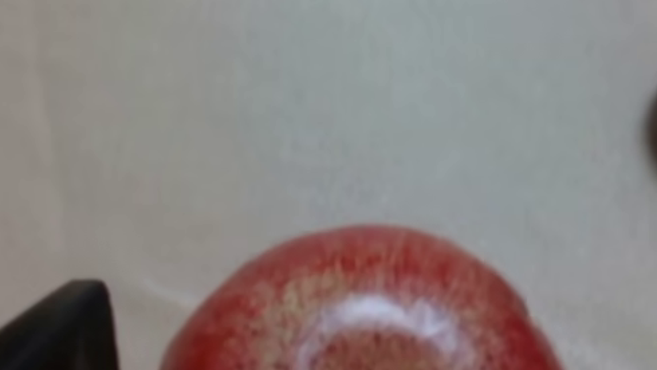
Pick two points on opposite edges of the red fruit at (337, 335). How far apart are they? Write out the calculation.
Actual size ≈ 5.9 cm
Edge pixels: (178, 335), (542, 335)
Apparent size = 542 - 178 = 364 px
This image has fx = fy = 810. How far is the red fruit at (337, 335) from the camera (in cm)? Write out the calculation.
Depth = focal length × actual size / apparent size = 810 × 5.9 / 364 = 13.1 cm
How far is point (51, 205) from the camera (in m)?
0.20
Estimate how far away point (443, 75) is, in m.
0.22
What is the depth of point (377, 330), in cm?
12.1
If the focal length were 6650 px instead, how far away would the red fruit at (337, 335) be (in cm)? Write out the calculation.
Depth = focal length × actual size / apparent size = 6650 × 5.9 / 364 = 107.8 cm
